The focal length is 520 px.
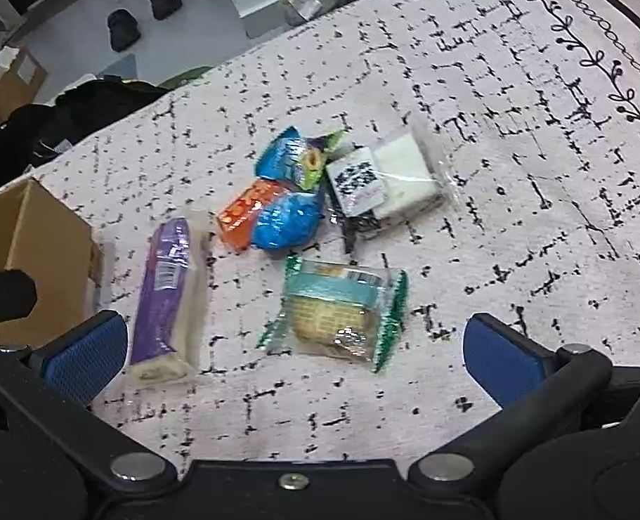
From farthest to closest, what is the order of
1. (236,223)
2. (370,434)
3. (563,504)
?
(236,223) > (370,434) > (563,504)

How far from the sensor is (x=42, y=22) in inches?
93.89

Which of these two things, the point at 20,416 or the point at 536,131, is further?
the point at 536,131

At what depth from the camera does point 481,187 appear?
29.6cm

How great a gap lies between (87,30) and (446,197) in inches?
87.08

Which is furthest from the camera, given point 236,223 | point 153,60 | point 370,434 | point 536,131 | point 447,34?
point 153,60

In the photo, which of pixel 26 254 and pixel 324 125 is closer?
pixel 26 254

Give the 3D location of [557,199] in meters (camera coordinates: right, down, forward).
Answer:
(0.131, -0.030, 0.268)

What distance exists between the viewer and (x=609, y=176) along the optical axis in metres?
0.266

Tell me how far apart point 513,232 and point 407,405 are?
10.8 cm

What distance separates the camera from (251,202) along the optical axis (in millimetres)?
351

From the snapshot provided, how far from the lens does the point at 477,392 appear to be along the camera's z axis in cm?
24.6

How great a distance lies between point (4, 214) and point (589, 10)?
0.496 m

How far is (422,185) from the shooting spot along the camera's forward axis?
0.305 meters

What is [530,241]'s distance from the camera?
10.53 inches

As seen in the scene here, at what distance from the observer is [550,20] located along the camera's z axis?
1.099 ft

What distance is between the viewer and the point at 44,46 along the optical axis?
2131mm

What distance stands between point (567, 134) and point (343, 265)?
162 mm

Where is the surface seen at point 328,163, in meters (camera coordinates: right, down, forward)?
(0.006, -0.066, 0.358)

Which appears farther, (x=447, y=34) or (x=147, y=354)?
(x=447, y=34)

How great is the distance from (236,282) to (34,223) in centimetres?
15.7

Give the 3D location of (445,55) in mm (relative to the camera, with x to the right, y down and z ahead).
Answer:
(97, -153, 371)

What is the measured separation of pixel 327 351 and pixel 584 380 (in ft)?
0.695
